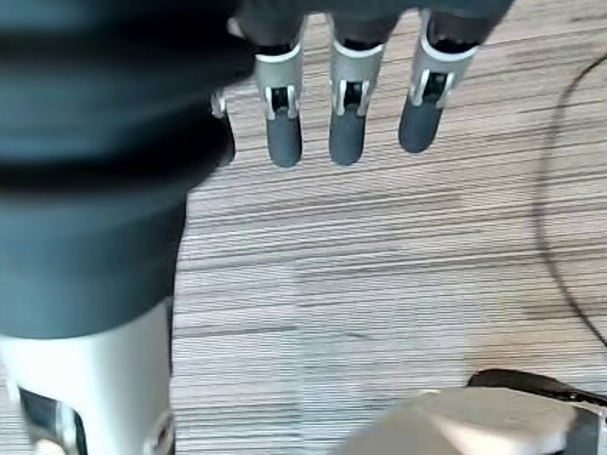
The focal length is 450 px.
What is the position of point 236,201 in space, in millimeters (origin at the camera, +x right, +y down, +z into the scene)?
(-99, -39, 669)

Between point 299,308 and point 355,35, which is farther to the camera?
point 299,308

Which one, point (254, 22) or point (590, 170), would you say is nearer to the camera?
point (254, 22)

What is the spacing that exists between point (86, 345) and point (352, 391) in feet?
1.831

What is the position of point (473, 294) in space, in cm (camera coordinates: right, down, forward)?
(21.6, 8.7, 59.4)

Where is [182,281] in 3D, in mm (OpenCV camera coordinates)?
(-177, 80, 641)

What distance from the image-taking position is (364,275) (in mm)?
616

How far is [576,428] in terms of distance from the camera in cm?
30.6

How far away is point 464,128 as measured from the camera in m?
0.656

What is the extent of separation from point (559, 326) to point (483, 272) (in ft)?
0.344

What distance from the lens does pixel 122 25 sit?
4.5cm

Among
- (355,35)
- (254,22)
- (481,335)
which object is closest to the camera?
(254,22)

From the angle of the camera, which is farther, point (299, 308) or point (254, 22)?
point (299, 308)

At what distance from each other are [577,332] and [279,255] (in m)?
0.378

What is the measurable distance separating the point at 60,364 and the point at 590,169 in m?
0.691

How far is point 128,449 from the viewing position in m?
0.078

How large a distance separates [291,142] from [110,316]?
140 mm

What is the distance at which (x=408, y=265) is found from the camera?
2.013ft

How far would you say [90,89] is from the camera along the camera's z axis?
0.044 metres

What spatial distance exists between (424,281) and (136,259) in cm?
58.0

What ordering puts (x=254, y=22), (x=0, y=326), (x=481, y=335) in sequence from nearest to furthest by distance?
(x=0, y=326)
(x=254, y=22)
(x=481, y=335)

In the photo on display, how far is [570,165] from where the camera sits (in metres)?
0.622

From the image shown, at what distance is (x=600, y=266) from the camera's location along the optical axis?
0.586 m
